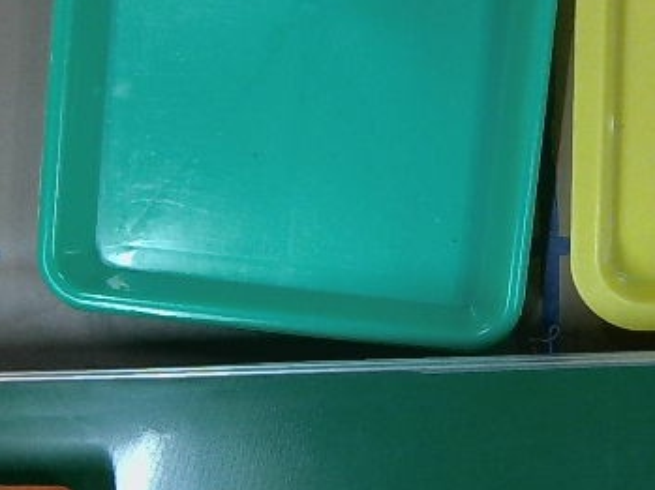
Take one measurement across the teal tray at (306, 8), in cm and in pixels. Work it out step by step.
Actual size ≈ 25.0 cm
Edges: (52, 46), (544, 86)
Apparent size = √((544 - 52)² + (86 - 46)²) = 494 px
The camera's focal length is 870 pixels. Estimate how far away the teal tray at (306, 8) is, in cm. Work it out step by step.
Distance = focal length · actual size / apparent size = 870 · 25.0 / 494 = 44.0 cm
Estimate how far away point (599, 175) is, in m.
0.435
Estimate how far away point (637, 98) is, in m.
0.453
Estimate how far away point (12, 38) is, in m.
0.468
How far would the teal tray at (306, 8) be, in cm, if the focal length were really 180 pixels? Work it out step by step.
Distance = focal length · actual size / apparent size = 180 · 25.0 / 494 = 9.1 cm
